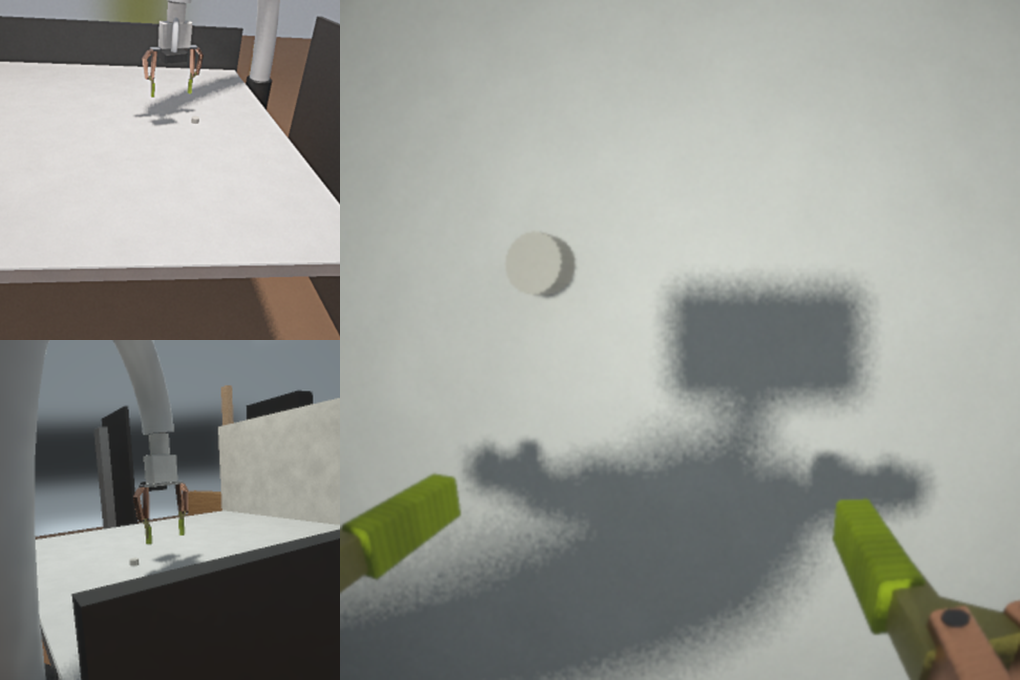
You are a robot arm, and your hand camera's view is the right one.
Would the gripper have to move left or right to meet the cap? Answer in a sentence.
To center on the cap, the arm must translate left.
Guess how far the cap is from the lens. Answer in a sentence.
The distance from the camera to the cap is 15.0 centimetres.
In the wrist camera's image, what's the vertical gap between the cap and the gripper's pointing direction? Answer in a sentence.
In the eye-in-hand camera, the up/down gap between the gripper's aim and the cap is 6.7 centimetres up.
